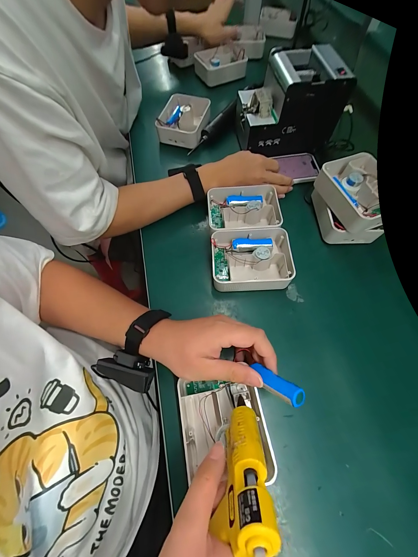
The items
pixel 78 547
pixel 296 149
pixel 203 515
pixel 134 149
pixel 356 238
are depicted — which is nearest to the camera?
pixel 203 515

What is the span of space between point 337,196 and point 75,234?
0.43 m

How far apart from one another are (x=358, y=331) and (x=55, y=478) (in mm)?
449

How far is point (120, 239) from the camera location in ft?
2.02

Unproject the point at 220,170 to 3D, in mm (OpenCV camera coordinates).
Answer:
(21, -200, 423)

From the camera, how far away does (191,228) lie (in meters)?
0.45

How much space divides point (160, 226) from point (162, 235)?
0.02 meters

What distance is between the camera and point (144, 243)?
0.46 m

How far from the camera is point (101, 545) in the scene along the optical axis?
291 millimetres

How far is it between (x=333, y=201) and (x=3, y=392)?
1.620ft

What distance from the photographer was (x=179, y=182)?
1.377 ft

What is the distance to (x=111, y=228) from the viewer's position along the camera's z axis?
15.63 inches

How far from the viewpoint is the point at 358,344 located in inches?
14.30

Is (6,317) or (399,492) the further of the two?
(399,492)

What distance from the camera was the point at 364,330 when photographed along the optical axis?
1.201 ft

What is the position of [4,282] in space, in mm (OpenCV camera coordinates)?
(-240, 5, 268)

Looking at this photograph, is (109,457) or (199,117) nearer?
(109,457)

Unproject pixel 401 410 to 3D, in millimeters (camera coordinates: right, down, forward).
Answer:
(270, 184, 320)

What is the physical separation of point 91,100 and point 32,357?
14.71 inches

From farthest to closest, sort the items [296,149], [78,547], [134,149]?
[134,149]
[296,149]
[78,547]

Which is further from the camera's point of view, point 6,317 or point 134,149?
point 134,149

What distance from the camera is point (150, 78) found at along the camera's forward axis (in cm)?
69.3

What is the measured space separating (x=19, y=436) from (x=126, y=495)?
0.588ft
